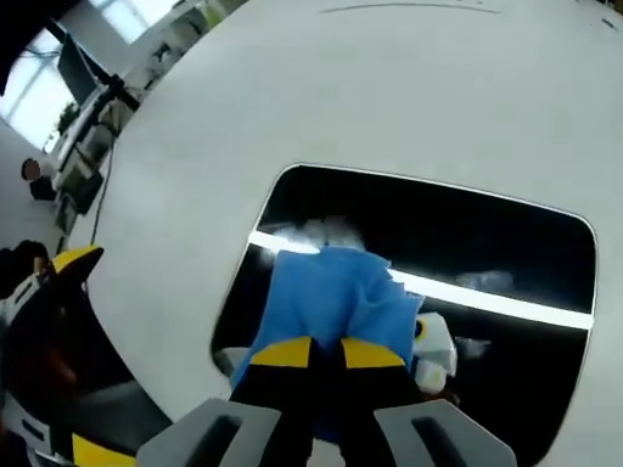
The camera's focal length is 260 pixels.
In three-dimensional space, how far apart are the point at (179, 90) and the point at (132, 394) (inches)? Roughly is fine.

20

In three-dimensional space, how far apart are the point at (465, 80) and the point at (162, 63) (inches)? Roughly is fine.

197

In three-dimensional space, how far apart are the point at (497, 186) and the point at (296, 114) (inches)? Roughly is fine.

7

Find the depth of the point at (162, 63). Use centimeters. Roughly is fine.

322

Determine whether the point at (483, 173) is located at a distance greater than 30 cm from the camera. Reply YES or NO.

NO

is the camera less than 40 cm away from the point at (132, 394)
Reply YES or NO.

YES

